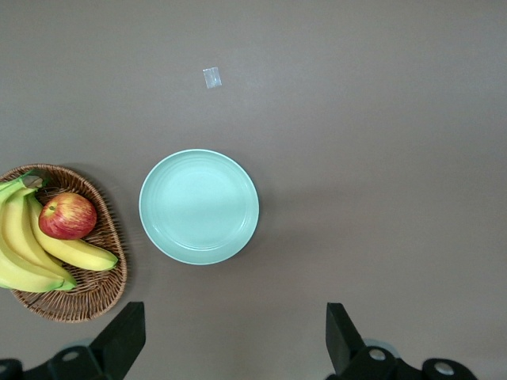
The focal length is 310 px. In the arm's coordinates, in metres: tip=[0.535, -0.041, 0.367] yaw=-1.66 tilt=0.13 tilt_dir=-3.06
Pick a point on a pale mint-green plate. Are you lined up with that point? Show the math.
Pale mint-green plate: at (198, 198)
Spot straight below the gripper: (244, 185)
Offset right in the picture ≈ -0.080 m
Offset up in the picture ≈ -0.021 m
Picture right, in the arm's axes = (cos(yaw), sin(yaw)) = (cos(-1.66), sin(-1.66)) = (-0.089, -0.996)
Picture up, in the arm's axes = (-sin(yaw), cos(yaw)) = (0.996, -0.089)
Move = offset right × picture right + offset up × picture up = -0.080 × (-0.089, -0.996) + (-0.021) × (0.996, -0.089) = (-0.014, 0.082) m
Target = tip + move = (0.535, -0.041) + (-0.014, 0.082) = (0.521, 0.041) m
Length of the move = √((-0.014)² + 0.082²) = 0.083 m
Lined up (within 0.02 m)? 0.083 ≥ 0.02, so no
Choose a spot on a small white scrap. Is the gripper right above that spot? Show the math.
Small white scrap: at (211, 75)
Spot straight below the gripper: (244, 185)
Offset right in the picture ≈ -0.048 m
Offset up in the picture ≈ 0.179 m
Picture right, in the arm's axes = (cos(yaw), sin(yaw)) = (cos(-1.66), sin(-1.66)) = (-0.089, -0.996)
Picture up, in the arm's axes = (-sin(yaw), cos(yaw)) = (0.996, -0.089)
Move = offset right × picture right + offset up × picture up = -0.048 × (-0.089, -0.996) + 0.179 × (0.996, -0.089) = (0.183, 0.032) m
Target = tip + move = (0.535, -0.041) + (0.183, 0.032) = (0.718, -0.009) m
Length of the move = √(0.183² + 0.032²) = 0.186 m
Lined up (within 0.02 m)? 0.186 ≥ 0.02, so no
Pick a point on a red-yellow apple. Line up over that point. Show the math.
Red-yellow apple: at (67, 218)
Spot straight below the gripper: (244, 185)
Offset right in the picture ≈ -0.264 m
Offset up in the picture ≈ -0.029 m
Picture right, in the arm's axes = (cos(yaw), sin(yaw)) = (cos(-1.66), sin(-1.66)) = (-0.089, -0.996)
Picture up, in the arm's axes = (-sin(yaw), cos(yaw)) = (0.996, -0.089)
Move = offset right × picture right + offset up × picture up = -0.264 × (-0.089, -0.996) + (-0.029) × (0.996, -0.089) = (-0.005, 0.266) m
Target = tip + move = (0.535, -0.041) + (-0.005, 0.266) = (0.530, 0.225) m
Length of the move = √((-0.005)² + 0.266²) = 0.266 m
Already lined up (within 0.02 m)? 0.266 ≥ 0.02, so no
